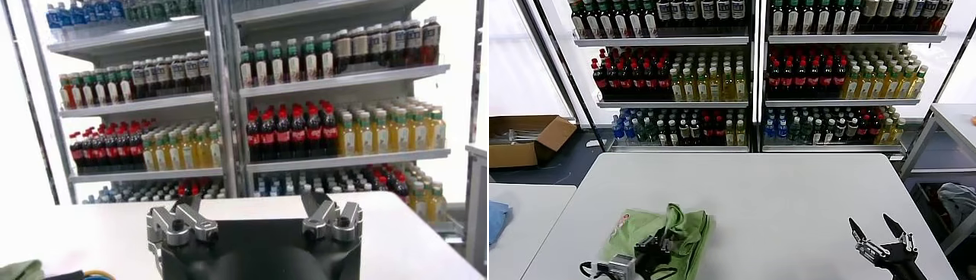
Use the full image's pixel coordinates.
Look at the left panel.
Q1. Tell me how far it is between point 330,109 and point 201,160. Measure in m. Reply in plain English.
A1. Straight line: 0.66 m.

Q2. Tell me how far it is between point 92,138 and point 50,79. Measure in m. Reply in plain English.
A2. Straight line: 1.11 m.

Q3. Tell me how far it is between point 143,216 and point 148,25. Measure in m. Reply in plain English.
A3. Straight line: 0.96 m.

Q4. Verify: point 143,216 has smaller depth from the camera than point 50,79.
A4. yep

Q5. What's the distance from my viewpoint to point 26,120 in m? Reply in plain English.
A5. Its depth is about 2.11 m.

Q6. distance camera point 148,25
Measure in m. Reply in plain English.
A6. Estimated at 1.21 m.

